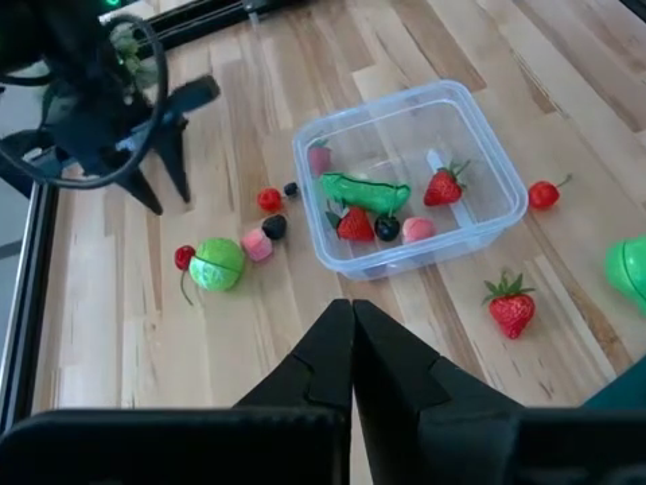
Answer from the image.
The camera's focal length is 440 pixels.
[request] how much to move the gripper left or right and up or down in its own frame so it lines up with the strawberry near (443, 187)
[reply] 10.2 centimeters right, 3.0 centimeters down.
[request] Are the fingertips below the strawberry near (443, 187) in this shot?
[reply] Yes.
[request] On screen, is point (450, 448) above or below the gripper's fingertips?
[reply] Below.
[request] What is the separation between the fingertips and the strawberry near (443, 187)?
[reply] 31.4 centimeters.
